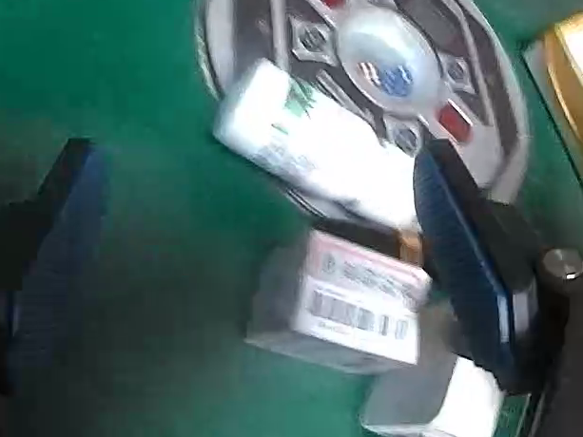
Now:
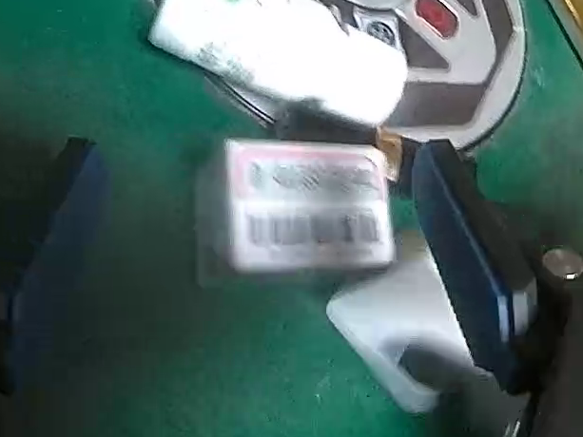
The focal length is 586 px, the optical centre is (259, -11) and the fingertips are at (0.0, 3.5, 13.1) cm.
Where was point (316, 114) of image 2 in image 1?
[352, 213]
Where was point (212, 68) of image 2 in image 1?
[269, 168]
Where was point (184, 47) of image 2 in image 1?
[246, 146]
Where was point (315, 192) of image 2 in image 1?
[353, 284]
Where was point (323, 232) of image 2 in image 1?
[359, 319]
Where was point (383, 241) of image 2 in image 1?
[410, 341]
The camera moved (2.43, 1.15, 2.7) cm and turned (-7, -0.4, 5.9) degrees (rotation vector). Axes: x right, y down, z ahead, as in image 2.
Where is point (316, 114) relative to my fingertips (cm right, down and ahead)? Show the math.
Match in image 1: (352, 213)
Lens distortion: too large to triangulate
Depth by eye ~ 18.6 cm
Right of the camera = (x - centre x) * depth / focal length = (316 - 259) * 18.6 / 586 = 1.8 cm
Down from the camera = (y - centre y) * depth / focal length = (114 - (-11)) * 18.6 / 586 = 4.0 cm
From the fingertips = (right, down, depth) - fingertips = (1.8, 4.0, 18.6) - (0.0, 3.5, 13.1) = (1.8, 0.5, 5.5) cm
Between the fingers? no
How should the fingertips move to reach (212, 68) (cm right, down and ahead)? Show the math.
Match in image 1: (269, 168)
Lens distortion: small
With the camera's turn undone = (269, 168) rotated by (7, 0.4, -5.9) degrees = (287, 90)
Shift in x = 287 - 212 = 75 px
Pixels from centre = 287 - 259 = 28 px
Depth = (focal length * move right - pixels from centre * move ahead) / shift = (586 * 2.43 - 28 * 2.7) / 75 = (1423.98 - 75.6) / 75 = 1348.38 / 75 = 18.0 cm
Right of the camera = (x - centre x) * depth / focal length = (212 - 259) * 18.0 / 586 = -1.4 cm
Down from the camera = (y - centre y) * depth / focal length = (68 - (-11)) * 18.0 / 586 = 2.4 cm
From the fingertips = (right, down, depth) - fingertips = (-1.4, 2.4, 18.0) - (0.0, 3.5, 13.1) = (-1.4, -1.1, 4.9) cm
Between the fingers? no
